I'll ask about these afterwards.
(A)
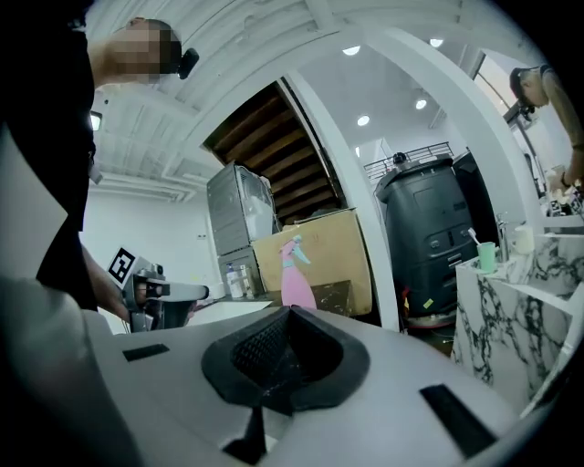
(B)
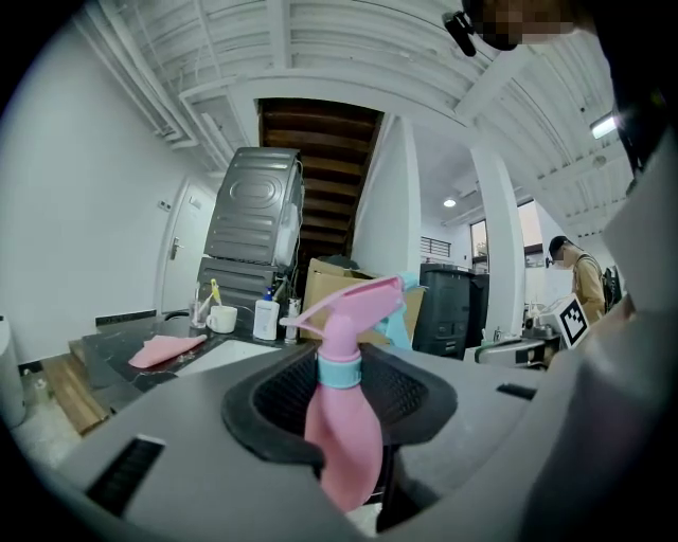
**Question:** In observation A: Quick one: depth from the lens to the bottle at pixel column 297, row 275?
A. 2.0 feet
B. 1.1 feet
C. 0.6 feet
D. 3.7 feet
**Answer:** B. 1.1 feet

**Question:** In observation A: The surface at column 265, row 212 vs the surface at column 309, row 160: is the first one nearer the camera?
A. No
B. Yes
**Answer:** B. Yes

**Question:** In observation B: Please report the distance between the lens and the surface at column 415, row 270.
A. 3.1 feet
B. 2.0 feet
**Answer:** A. 3.1 feet

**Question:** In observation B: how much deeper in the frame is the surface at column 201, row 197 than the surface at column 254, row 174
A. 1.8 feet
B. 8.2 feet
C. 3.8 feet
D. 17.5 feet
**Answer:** C. 3.8 feet

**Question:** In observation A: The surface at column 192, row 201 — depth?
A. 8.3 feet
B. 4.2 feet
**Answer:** A. 8.3 feet

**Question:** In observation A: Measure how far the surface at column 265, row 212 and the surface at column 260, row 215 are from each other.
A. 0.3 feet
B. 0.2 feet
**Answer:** A. 0.3 feet

